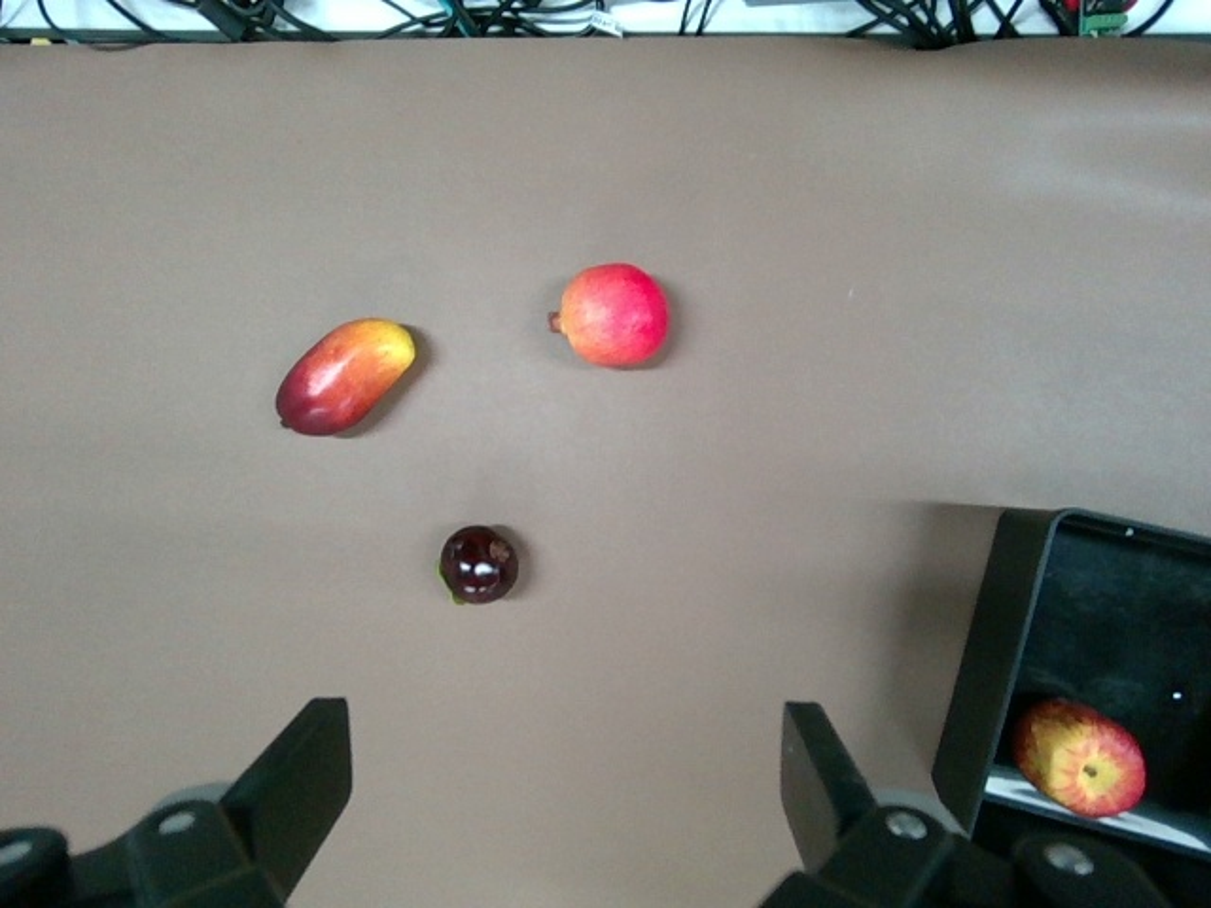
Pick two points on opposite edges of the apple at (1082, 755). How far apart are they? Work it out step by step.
Actual size ~ 6.5 cm
Edge pixels: (1054, 799), (1107, 718)
Apparent size = sqrt((1107 - 1054)**2 + (799 - 718)**2) = 97 px
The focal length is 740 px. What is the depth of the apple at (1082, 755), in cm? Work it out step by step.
Depth = focal length * actual size / apparent size = 740 * 6.5 / 97 = 49.6 cm
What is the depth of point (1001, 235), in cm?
53.6
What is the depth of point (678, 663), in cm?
58.3
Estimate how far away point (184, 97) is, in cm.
62.1
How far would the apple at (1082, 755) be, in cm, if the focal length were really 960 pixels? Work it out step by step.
Depth = focal length * actual size / apparent size = 960 * 6.5 / 97 = 64.3 cm
